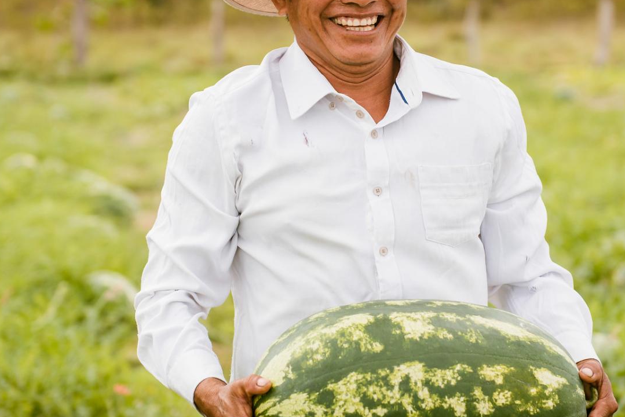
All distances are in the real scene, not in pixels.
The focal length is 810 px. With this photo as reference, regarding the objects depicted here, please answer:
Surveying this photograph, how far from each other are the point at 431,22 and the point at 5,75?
12279mm

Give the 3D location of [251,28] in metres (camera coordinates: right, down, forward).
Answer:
(-1.71, -5.08, 22.52)

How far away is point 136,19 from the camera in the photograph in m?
23.1

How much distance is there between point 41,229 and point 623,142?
20.0 ft

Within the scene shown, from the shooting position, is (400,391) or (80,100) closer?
(400,391)

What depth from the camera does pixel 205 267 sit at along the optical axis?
1.87 m

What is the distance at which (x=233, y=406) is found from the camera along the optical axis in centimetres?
166

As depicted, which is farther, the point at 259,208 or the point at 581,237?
the point at 581,237

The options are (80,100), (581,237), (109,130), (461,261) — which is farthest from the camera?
(80,100)

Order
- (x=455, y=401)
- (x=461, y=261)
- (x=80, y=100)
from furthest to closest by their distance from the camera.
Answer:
(x=80, y=100)
(x=461, y=261)
(x=455, y=401)

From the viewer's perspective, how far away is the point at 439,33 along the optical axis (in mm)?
20824

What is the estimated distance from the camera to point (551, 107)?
35.2ft

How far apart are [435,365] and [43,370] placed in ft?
8.12

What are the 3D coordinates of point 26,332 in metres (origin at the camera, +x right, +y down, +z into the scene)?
(-1.44, 0.62, 4.13)

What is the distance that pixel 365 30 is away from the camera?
6.04 feet

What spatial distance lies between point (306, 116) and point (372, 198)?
0.81 feet

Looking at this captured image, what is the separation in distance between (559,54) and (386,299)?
55.9 ft

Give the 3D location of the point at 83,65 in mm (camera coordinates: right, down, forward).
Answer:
(-4705, -2939, 16564)

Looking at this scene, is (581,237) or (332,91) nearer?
(332,91)

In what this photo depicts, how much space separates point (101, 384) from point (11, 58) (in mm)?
15021

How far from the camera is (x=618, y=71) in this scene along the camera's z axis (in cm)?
1383

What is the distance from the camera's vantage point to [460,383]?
162 cm

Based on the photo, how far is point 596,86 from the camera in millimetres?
12785
